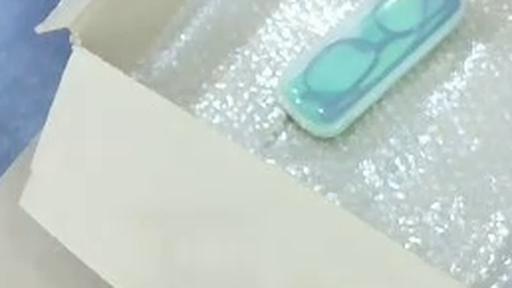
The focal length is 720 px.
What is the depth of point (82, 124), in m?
0.48
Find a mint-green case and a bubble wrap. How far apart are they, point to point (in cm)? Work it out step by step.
Mint-green case: pixel (411, 12), depth: about 52.1 cm
Bubble wrap: pixel (479, 161), depth: about 48.9 cm
Difference in the image plane: about 11.9 cm
Depth difference = 52.1 - 48.9 = 3.2 cm
Straight-line distance = sqrt(difference in the image plane^2 + depth difference^2) = sqrt(11.9^2 + 3.2^2) = 12.3 cm
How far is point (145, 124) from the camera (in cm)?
45.6
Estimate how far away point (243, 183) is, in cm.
42.5
